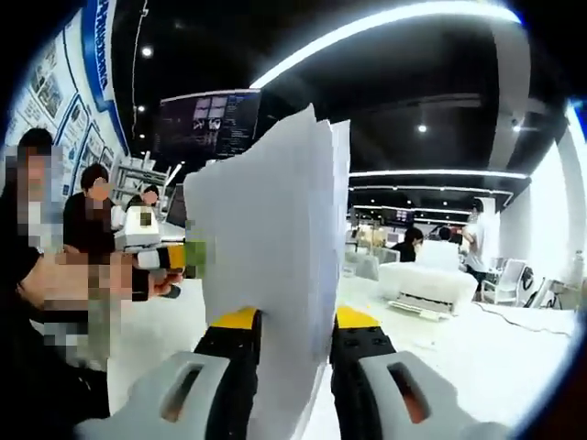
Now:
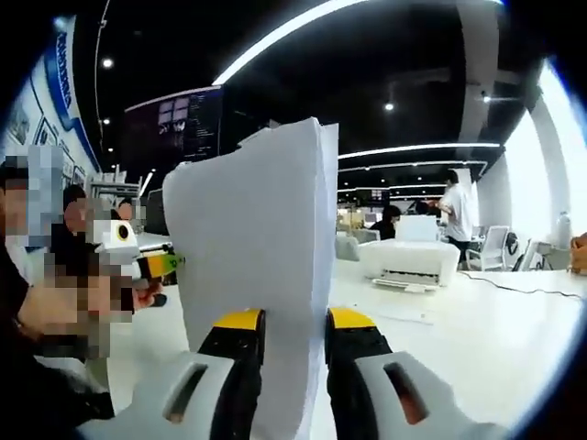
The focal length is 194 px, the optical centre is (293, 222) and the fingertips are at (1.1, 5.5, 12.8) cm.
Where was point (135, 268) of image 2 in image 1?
[154, 256]
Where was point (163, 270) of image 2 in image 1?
[183, 262]
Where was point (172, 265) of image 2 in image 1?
[192, 258]
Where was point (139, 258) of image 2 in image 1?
[159, 248]
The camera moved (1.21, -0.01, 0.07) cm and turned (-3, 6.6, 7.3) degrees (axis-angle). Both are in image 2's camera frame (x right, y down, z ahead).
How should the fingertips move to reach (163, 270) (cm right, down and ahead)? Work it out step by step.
Same point in image 1: (183, 262)
Lens distortion: too large to triangulate
Depth ≈ 18.3 cm
Right of the camera ≈ -15.1 cm
Down from the camera ≈ 5.6 cm
From the fingertips = (right, down, depth) − fingertips = (-15.1, 5.6, 18.3) − (1.1, 5.5, 12.8) = (-16.2, 0.1, 5.5) cm
Between the fingers? no
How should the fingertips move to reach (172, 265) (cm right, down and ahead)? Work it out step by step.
Same point in image 1: (192, 258)
Lens distortion: too large to triangulate
Depth ≈ 18.7 cm
Right of the camera ≈ -13.9 cm
Down from the camera ≈ 4.9 cm
From the fingertips = (right, down, depth) − fingertips = (-13.9, 4.9, 18.7) − (1.1, 5.5, 12.8) = (-15.0, -0.6, 5.9) cm
Between the fingers? no
